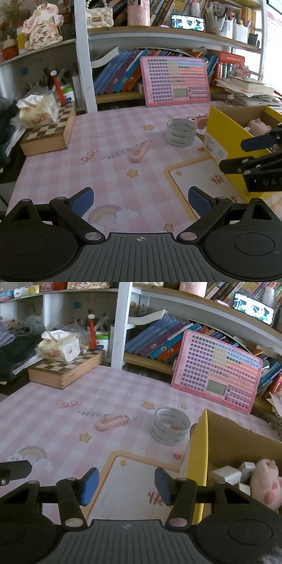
[request] Please compare the box near (199, 458) and the tape near (169, 429) and say which is nearer to the camera. Use a full sentence.
[reply] Between the box near (199, 458) and the tape near (169, 429), the one closer to the camera is the box.
[request] Depth reading at the worktop near (49, 418)? I need it in centimetres. Use a full sentence.
[reply] The camera's distance to the worktop near (49, 418) comes out to 36 centimetres.
[request] What's the camera's distance to the surface at (131, 494)? I need it in centimetres. Use a full sentence.
[reply] The surface at (131, 494) appears at a camera distance of 26 centimetres.
